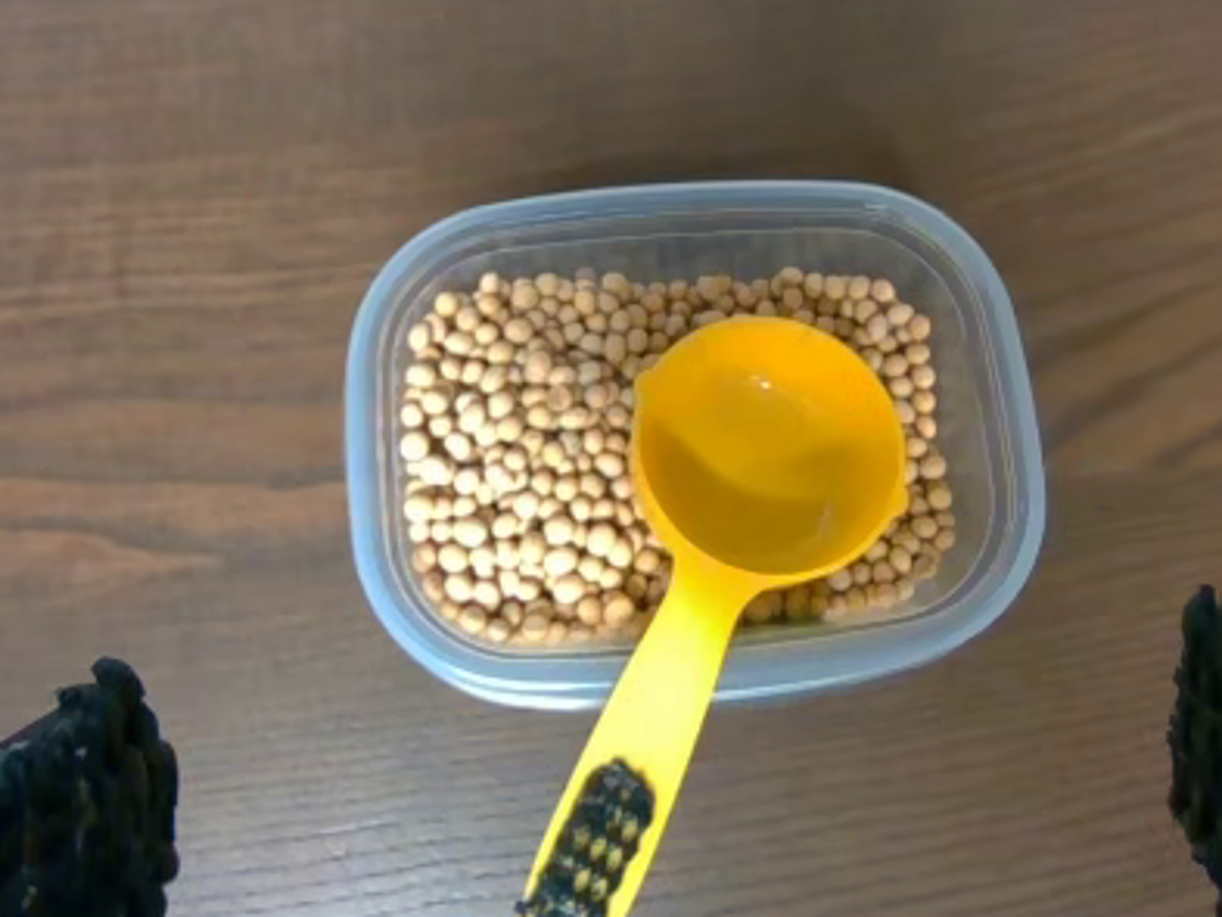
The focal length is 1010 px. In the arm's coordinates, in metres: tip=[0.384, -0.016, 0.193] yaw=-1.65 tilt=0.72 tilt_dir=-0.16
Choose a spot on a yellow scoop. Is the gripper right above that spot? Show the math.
Yellow scoop: at (763, 439)
Spot straight below the gripper: (594, 703)
Gap right in the picture ≈ 0.041 m
Gap up in the picture ≈ 0.061 m
Picture right, in the arm's axes = (cos(yaw), sin(yaw)) = (cos(-1.65), sin(-1.65)) = (-0.079, -0.997)
Picture up, in the arm's axes = (-sin(yaw), cos(yaw)) = (0.997, -0.079)
Move = gap right · picture right + gap up · picture up = 0.041 · (-0.079, -0.997) + 0.061 · (0.997, -0.079) = (0.058, -0.046) m
Target = tip + move = (0.384, -0.016) + (0.058, -0.046) = (0.442, -0.062) m
Length of the move = √(0.058² + (-0.046)²) = 0.074 m
Lined up (within 0.02 m)? 0.074 ≥ 0.02, so no
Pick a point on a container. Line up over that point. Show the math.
Container: at (744, 228)
Spot straight below the gripper: (594, 703)
Gap right in the picture ≈ 0.037 m
Gap up in the picture ≈ 0.115 m
Picture right, in the arm's axes = (cos(yaw), sin(yaw)) = (cos(-1.65), sin(-1.65)) = (-0.079, -0.997)
Picture up, in the arm's axes = (-sin(yaw), cos(yaw)) = (0.997, -0.079)
Move = gap right · picture right + gap up · picture up = 0.037 · (-0.079, -0.997) + 0.115 · (0.997, -0.079) = (0.112, -0.046) m
Target = tip + move = (0.384, -0.016) + (0.112, -0.046) = (0.496, -0.062) m
Length of the move = √(0.112² + (-0.046)²) = 0.121 m
Lined up already (within 0.02 m)? 0.121 ≥ 0.02, so no
